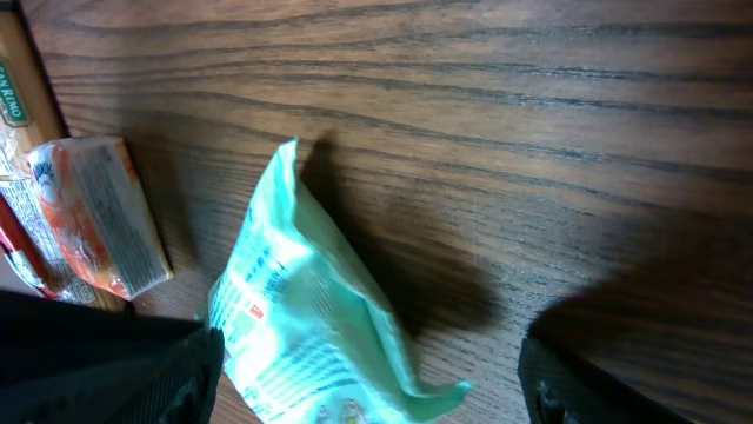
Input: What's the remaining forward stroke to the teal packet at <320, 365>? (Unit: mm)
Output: 8 mm.
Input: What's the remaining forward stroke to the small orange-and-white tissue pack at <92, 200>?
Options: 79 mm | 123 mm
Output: 79 mm
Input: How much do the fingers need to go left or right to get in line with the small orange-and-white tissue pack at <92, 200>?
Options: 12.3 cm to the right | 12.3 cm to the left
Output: 12.3 cm to the left
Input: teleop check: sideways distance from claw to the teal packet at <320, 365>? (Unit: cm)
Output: 1.5 cm to the left.
